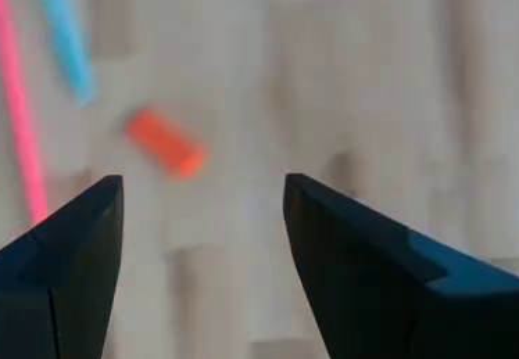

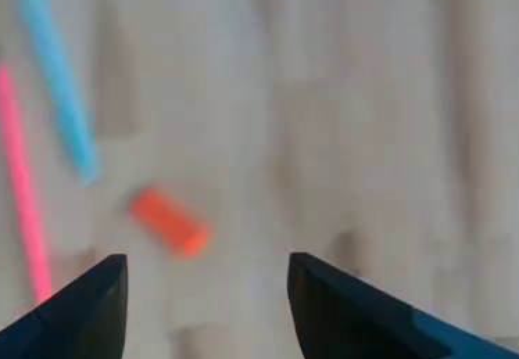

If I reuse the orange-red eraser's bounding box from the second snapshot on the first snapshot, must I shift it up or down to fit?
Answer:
up
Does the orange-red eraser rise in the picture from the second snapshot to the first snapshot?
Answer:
yes
